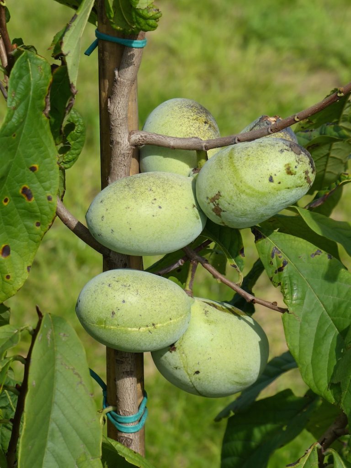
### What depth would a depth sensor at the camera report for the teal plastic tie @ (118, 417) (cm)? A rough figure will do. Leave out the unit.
67

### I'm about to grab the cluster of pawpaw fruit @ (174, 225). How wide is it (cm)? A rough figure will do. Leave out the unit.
19

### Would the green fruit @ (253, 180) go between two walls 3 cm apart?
No

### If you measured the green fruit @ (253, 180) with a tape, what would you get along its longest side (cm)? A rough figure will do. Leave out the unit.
9

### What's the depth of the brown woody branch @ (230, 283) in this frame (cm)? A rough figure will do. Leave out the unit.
65

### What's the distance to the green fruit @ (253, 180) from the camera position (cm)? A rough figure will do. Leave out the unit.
61

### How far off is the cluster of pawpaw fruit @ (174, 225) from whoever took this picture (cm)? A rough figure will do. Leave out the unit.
62

